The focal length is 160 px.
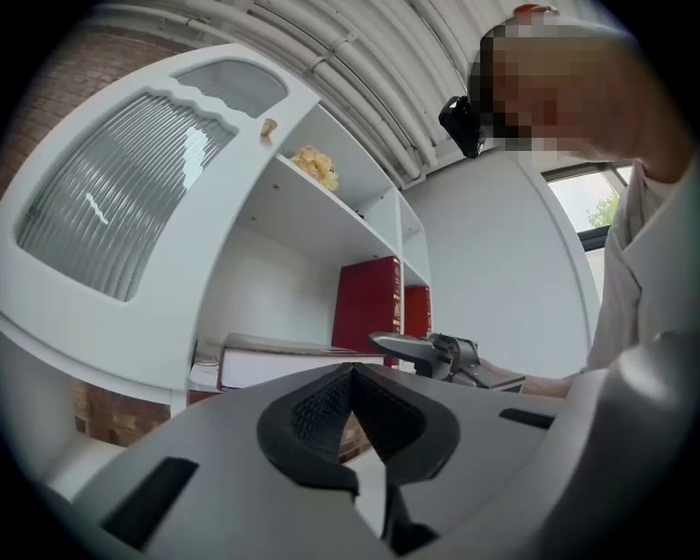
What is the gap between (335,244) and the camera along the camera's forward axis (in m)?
0.440

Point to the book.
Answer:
[290,360]

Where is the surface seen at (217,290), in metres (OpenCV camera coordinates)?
(-0.300, 0.022, 0.312)

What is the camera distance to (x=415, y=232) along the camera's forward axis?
0.799 meters

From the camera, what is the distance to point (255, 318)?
0.370m

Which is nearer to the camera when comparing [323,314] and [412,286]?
[323,314]

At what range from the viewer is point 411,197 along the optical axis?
1.322m

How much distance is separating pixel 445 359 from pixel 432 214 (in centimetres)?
124.4

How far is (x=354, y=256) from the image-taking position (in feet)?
1.614

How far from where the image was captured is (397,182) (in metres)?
1.190

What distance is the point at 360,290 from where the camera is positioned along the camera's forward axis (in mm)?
431

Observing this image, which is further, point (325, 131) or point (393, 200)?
point (393, 200)

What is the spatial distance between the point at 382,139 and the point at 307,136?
74.8 cm

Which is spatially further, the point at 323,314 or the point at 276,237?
the point at 323,314

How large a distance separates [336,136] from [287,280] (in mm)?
471

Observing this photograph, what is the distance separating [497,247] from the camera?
30.88 inches

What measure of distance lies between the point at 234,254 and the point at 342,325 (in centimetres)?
32.8

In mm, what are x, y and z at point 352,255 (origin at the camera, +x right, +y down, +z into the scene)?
(6, -75, 486)
